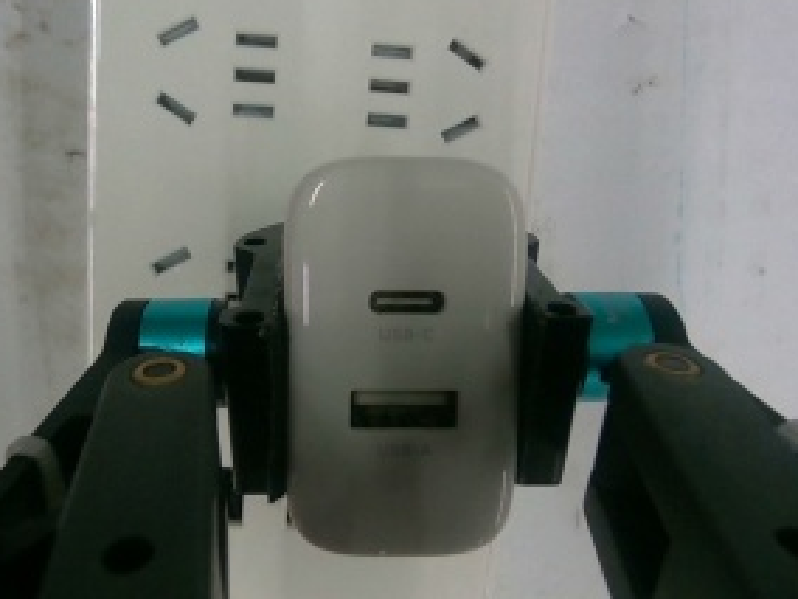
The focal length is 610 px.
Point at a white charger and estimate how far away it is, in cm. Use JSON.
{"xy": [403, 257], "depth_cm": 8.2}
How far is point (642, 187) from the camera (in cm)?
15.0
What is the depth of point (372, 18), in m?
0.112
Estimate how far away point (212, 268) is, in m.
0.118
